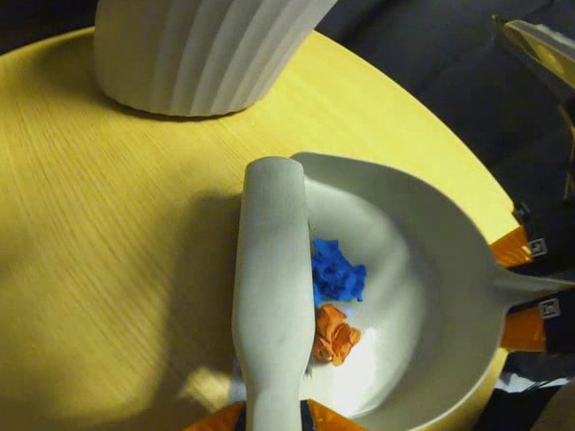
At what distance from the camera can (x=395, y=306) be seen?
0.665 feet

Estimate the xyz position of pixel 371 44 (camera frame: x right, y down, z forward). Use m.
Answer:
(0.229, -0.541, 0.700)

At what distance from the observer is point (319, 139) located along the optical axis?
0.992 feet

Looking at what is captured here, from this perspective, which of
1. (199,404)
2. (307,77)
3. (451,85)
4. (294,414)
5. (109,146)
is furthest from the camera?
(451,85)

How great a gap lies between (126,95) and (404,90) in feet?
1.537

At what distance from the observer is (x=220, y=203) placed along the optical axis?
216mm

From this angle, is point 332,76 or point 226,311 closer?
point 226,311

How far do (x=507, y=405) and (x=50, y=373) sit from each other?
1.318ft

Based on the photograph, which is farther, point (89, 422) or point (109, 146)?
point (109, 146)

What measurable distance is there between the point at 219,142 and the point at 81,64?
0.675 ft

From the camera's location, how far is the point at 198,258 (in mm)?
188

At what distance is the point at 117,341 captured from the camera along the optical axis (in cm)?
13.9

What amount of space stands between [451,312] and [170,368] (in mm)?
197

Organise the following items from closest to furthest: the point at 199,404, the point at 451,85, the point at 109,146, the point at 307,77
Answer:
the point at 199,404 → the point at 109,146 → the point at 307,77 → the point at 451,85

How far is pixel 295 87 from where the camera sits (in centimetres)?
34.5

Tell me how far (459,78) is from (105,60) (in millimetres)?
826

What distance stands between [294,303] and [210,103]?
0.209 metres

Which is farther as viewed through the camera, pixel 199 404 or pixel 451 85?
pixel 451 85

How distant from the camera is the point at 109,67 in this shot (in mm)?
189

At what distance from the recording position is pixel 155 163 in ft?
0.695

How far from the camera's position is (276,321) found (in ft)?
0.359

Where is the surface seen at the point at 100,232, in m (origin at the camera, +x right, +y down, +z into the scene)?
(-0.117, 0.008, 0.169)

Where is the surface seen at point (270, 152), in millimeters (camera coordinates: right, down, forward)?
(-14, -63, 264)
